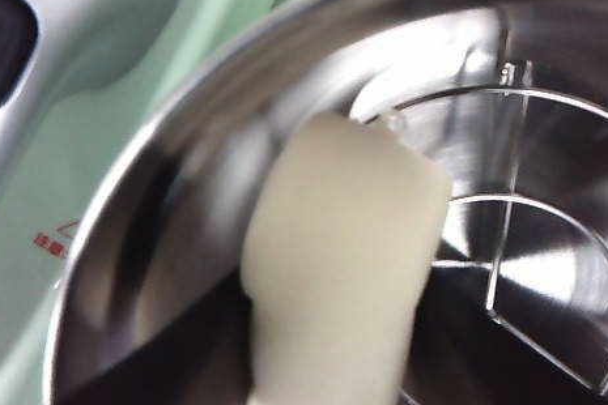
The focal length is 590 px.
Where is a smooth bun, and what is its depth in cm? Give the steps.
Location: (340, 265)
Opposite edges: (241, 257), (416, 304)
Size in the image = √((416 - 241)² + (304 - 257)²) = 181 px
True size ≈ 3.1 cm
Distance from the camera = focal length × true size / size in the image = 590 × 3.1 / 181 = 10.1 cm
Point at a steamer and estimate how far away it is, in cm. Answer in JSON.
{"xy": [296, 16], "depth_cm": 8.6}
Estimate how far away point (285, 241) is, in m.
0.099
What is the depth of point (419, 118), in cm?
14.9
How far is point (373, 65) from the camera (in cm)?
13.3
